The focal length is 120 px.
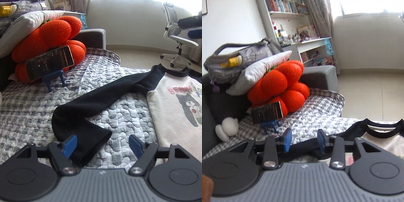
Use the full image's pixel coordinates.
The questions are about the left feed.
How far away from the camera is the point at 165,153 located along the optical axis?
8.2cm

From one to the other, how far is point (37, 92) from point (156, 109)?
0.37 m

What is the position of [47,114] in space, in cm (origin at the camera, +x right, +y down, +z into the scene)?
(-14.4, 3.5, 28.6)

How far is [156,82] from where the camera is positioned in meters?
0.32

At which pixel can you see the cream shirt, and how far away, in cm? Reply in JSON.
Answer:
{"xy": [189, 111], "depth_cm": 23.7}

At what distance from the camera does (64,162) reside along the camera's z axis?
0.07 metres

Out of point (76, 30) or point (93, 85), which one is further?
point (76, 30)

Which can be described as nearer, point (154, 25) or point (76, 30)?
point (76, 30)

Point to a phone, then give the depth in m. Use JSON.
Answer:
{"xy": [49, 62], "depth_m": 0.344}

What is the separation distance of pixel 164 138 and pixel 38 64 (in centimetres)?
40.8

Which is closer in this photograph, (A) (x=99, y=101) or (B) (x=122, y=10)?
(A) (x=99, y=101)

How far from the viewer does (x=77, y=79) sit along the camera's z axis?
410mm

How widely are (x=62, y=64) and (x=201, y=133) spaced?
44.0 cm

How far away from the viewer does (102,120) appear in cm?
23.9

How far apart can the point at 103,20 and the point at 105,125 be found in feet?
6.89

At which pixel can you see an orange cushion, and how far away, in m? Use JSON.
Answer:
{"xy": [54, 41], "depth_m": 0.382}

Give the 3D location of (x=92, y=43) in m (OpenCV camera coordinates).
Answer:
(-0.048, -0.340, 0.631)

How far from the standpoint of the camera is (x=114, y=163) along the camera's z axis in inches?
6.58

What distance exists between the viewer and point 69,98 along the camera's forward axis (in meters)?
0.32

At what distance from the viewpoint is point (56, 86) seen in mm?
378

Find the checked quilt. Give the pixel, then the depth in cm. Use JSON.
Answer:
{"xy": [31, 108], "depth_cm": 30.9}
